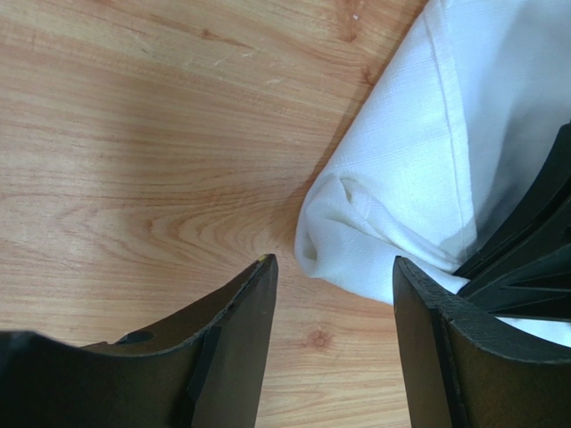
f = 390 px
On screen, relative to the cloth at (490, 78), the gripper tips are lower.
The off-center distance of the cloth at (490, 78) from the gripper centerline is 9.0 centimetres to the right.
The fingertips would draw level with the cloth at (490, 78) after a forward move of 12.6 centimetres.
